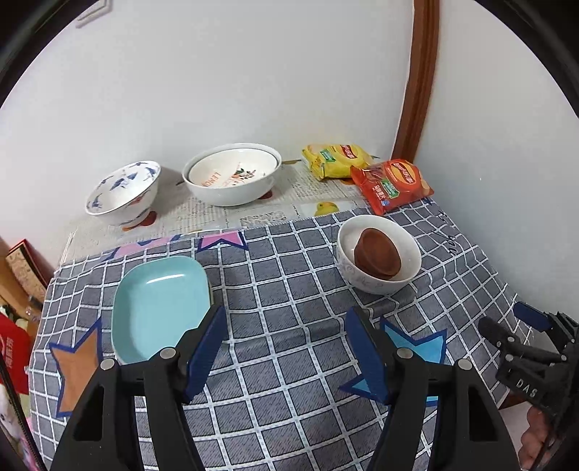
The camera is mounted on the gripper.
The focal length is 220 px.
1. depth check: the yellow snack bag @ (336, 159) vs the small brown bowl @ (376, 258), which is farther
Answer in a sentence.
Between the yellow snack bag @ (336, 159) and the small brown bowl @ (376, 258), the greater distance from the camera belongs to the yellow snack bag.
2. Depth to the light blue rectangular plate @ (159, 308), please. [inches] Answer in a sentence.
Seen from the camera, the light blue rectangular plate @ (159, 308) lies at a depth of 10.0 inches.
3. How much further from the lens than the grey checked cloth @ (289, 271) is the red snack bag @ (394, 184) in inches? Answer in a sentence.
The red snack bag @ (394, 184) is more remote from the camera than the grey checked cloth @ (289, 271) by 3.2 inches.
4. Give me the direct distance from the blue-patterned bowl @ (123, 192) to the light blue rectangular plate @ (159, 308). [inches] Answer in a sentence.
Measured point to point, the blue-patterned bowl @ (123, 192) and the light blue rectangular plate @ (159, 308) are 13.1 inches apart.
